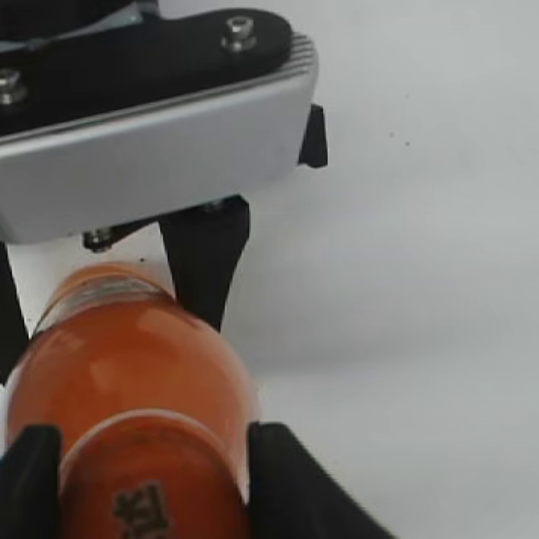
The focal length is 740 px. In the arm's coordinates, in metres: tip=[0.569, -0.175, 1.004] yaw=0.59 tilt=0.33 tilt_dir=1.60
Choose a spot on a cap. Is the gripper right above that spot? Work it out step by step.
Cap: at (153, 524)
Going straight down, the gripper lands at: (156, 485)
Error right in the picture ≈ -0.003 m
Error up in the picture ≈ -0.001 m
Picture right, in the arm's axes = (cos(yaw), sin(yaw)) = (cos(0.59), sin(0.59)) = (0.831, 0.556)
Picture up, in the arm's axes = (-sin(yaw), cos(yaw)) = (-0.556, 0.831)
Move = error right × picture right + error up × picture up = -0.003 × (0.831, 0.556) + (-0.001) × (-0.556, 0.831) = (-0.002, -0.002) m
New position = tip + move = (0.569, -0.175) + (-0.002, -0.002) = (0.567, -0.177) m
Distance to move = √((-0.002)² + (-0.002)²) = 0.003 m
Lined up (within 0.02 m)? 0.003 < 0.02, so yes
